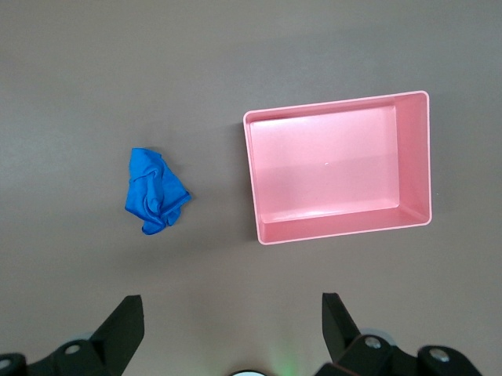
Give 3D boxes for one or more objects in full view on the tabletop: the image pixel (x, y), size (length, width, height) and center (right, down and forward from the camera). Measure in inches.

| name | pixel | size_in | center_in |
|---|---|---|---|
| blue cloth | [156, 196] | [6.3, 4.5, 2.4] | [-7.8, 0.1, 23.6] |
| pink plastic bin | [357, 165] | [12.8, 9.7, 2.8] | [6.4, -1.5, 23.1] |

